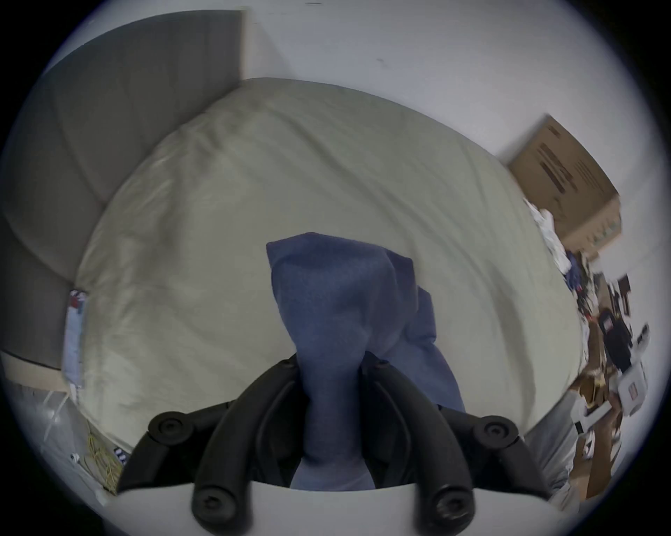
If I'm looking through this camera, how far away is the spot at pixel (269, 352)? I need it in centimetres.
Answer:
around 18.8cm
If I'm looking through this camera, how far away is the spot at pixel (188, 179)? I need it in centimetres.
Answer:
around 25.6cm
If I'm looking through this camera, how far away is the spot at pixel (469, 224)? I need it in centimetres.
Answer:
around 36.0cm
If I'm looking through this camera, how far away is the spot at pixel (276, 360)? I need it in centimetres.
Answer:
around 18.6cm
